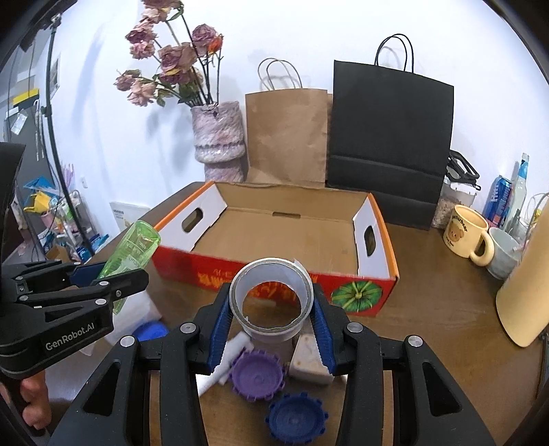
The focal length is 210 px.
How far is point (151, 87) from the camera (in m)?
0.335
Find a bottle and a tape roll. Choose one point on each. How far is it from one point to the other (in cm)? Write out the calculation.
Bottle: at (140, 242), depth ≈ 15.7 cm
Tape roll: at (284, 271), depth ≈ 12.0 cm
Offset in the image plane ≈ 12.2 cm
Depth offset = 15.7 − 12.0 = 3.7 cm
Straight-line distance = √(offset in the image plane² + depth offset²) = √(12.2² + 3.7²) = 12.7 cm
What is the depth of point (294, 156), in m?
0.449
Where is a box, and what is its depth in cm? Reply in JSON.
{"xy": [225, 226], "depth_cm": 40.3}
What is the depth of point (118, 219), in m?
1.004
